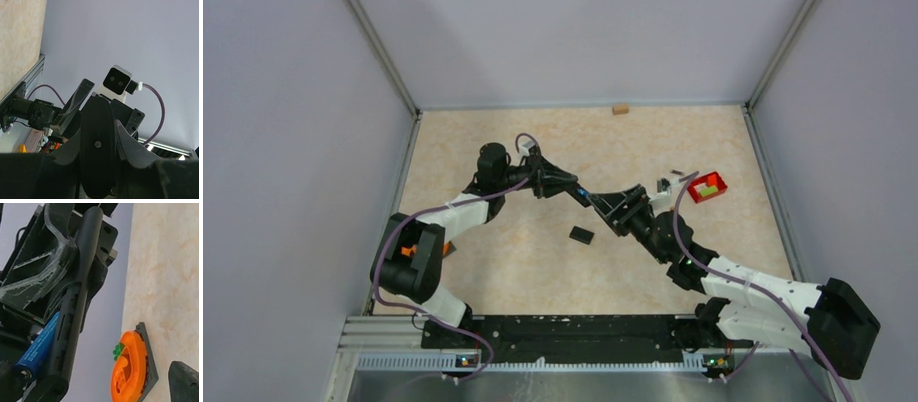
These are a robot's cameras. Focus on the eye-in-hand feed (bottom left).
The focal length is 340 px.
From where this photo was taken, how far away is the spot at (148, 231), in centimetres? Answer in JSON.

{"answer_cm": 68.8}

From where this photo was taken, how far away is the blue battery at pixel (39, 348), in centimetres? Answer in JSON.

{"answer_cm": 14.8}

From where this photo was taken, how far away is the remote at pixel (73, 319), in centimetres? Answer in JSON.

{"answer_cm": 15.6}

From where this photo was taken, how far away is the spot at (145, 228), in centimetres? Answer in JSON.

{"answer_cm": 71.0}

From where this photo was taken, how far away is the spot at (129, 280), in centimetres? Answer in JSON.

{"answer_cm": 75.9}

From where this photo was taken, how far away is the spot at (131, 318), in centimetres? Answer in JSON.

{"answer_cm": 71.3}

